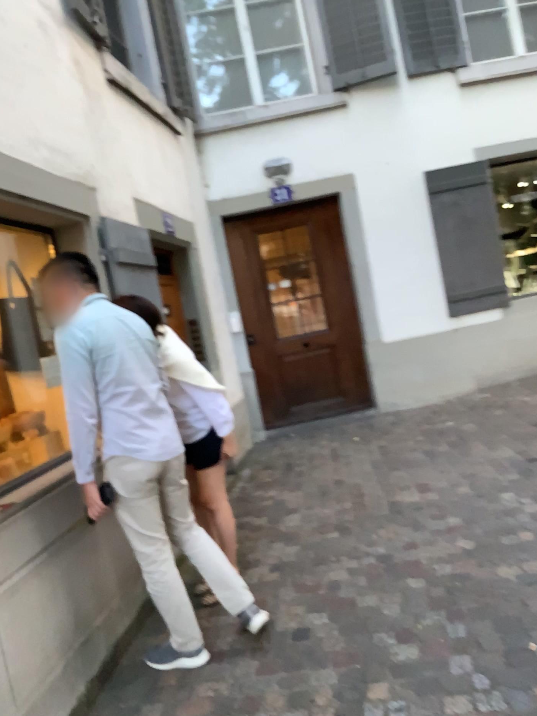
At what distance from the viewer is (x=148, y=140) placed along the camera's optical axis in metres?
4.29

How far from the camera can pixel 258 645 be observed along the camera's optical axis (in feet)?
8.29

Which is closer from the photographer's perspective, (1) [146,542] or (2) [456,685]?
(2) [456,685]

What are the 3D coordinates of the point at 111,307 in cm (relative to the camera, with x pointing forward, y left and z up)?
(254, 65, 21)

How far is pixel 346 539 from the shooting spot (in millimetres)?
3383

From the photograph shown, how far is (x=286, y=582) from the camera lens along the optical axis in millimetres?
3045

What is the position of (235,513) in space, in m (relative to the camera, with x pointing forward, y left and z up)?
(4.20, 0.23, -1.05)

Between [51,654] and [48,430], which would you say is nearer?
[51,654]

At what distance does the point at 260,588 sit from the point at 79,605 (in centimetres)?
94

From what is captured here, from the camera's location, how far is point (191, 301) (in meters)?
4.81

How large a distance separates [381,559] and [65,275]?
199 cm

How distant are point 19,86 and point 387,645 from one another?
277cm

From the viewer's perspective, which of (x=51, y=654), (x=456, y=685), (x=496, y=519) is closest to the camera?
(x=456, y=685)

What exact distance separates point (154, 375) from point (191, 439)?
2.08 feet

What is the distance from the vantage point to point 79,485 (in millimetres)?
2434

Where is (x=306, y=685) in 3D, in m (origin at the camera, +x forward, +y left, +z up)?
(2.24, -0.14, -1.18)

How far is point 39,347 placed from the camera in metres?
3.42

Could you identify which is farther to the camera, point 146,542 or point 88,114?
point 88,114

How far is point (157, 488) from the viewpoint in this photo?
2428 mm

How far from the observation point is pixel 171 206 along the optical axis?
438 cm

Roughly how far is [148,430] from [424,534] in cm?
165

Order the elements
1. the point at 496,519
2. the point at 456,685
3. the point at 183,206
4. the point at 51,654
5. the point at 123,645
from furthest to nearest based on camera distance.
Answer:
the point at 183,206
the point at 496,519
the point at 123,645
the point at 51,654
the point at 456,685

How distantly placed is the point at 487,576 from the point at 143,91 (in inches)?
143
